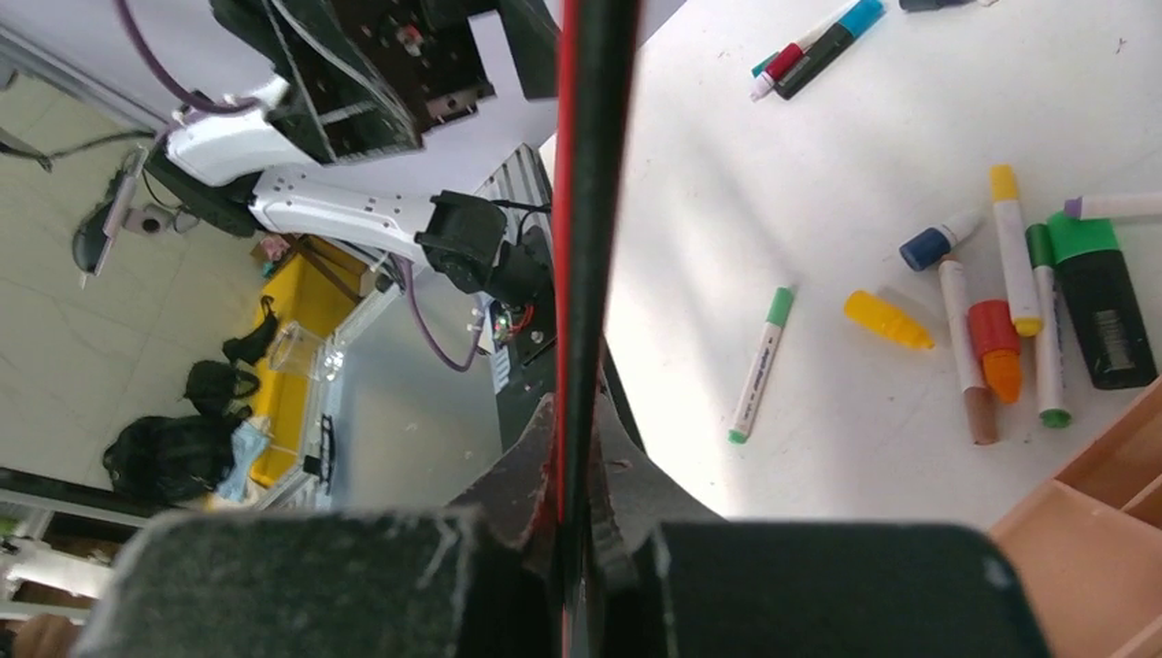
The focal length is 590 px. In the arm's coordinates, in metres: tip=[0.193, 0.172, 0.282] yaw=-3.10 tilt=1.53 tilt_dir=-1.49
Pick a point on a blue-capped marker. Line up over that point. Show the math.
Blue-capped marker: pixel (921, 252)
Spot straight below the gripper: (907, 592)
Error right in the picture ≈ 0.073 m
Error up in the picture ≈ 0.187 m
Picture right, in the arm's axes = (cos(yaw), sin(yaw)) = (cos(-3.10), sin(-3.10)) = (-0.999, -0.042)
Picture up, in the arm's axes = (-sin(yaw), cos(yaw)) = (0.042, -0.999)
Move = error right × picture right + error up × picture up = 0.073 × (-0.999, -0.042) + 0.187 × (0.042, -0.999) = (-0.065, -0.190) m
Target = tip + move = (0.193, 0.172) + (-0.065, -0.190) = (0.128, -0.018) m
Distance to move = √((-0.065)² + (-0.190)²) = 0.201 m
Already lined up (within 0.02 m)? 0.201 ≥ 0.02, so no
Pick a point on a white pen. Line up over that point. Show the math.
White pen: pixel (784, 298)
Spot straight below the gripper: (907, 592)
Error right in the picture ≈ -0.020 m
Error up in the picture ≈ 0.209 m
Picture right, in the arm's axes = (cos(yaw), sin(yaw)) = (cos(-3.10), sin(-3.10)) = (-0.999, -0.042)
Picture up, in the arm's axes = (-sin(yaw), cos(yaw)) = (0.042, -0.999)
Move = error right × picture right + error up × picture up = -0.020 × (-0.999, -0.042) + 0.209 × (0.042, -0.999) = (0.029, -0.208) m
Target = tip + move = (0.193, 0.172) + (0.029, -0.208) = (0.222, -0.036) m
Distance to move = √(0.029² + (-0.208)²) = 0.210 m
Already lined up (within 0.02 m)? 0.210 ≥ 0.02, so no
